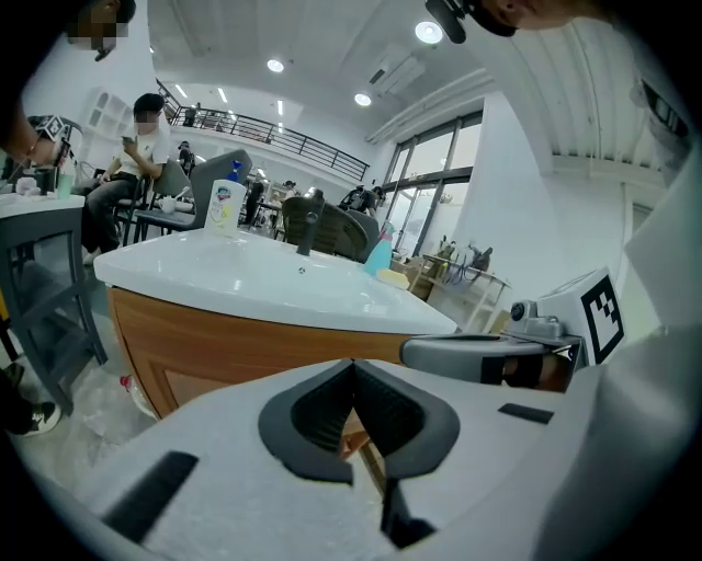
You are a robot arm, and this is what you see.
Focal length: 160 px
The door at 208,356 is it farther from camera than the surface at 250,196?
no
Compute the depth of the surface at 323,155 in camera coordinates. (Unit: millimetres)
4848 mm
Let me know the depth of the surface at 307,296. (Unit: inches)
8.4 in
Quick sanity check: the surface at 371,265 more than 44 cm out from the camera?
yes
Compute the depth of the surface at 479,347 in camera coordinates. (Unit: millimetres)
87 mm
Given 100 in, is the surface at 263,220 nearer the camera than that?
no
